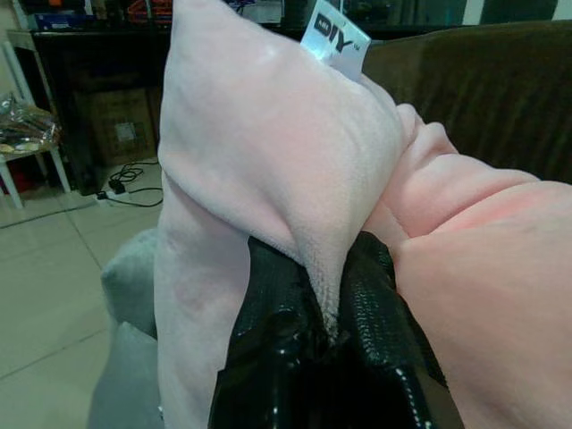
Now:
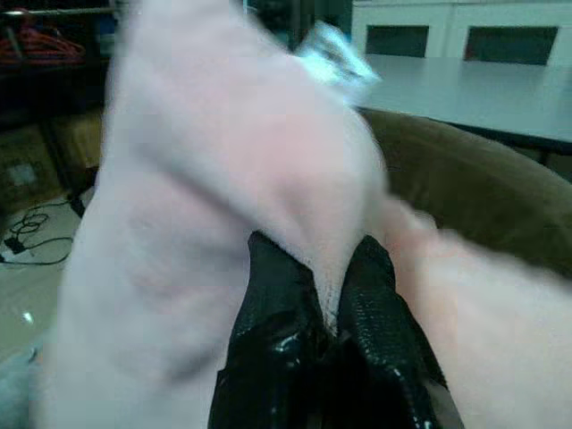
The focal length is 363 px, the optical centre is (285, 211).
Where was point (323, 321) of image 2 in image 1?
on the gripper
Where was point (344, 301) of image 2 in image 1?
on the gripper
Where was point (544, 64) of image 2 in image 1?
out of view
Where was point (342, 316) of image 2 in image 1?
on the gripper
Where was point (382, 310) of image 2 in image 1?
on the gripper
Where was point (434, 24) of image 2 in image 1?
out of view
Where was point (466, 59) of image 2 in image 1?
out of view
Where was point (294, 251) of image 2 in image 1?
moved
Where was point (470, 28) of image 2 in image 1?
out of view
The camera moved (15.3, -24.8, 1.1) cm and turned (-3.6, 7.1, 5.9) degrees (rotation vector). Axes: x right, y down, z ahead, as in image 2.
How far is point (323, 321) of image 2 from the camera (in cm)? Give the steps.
In image 1: it moves with the camera, so can't triangulate
Depth ≈ 6.4 cm
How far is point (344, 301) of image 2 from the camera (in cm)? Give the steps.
In image 1: it moves with the camera, so can't triangulate
Depth ≈ 6.4 cm
